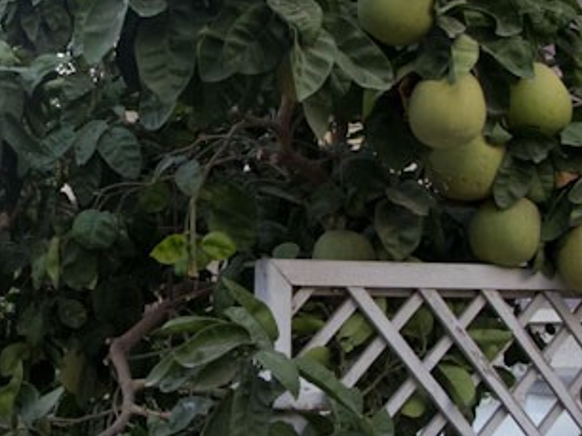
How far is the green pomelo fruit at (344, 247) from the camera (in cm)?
284.4
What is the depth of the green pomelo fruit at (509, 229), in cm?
274.0
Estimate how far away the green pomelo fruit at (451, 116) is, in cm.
246.7
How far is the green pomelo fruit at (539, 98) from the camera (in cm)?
264.3
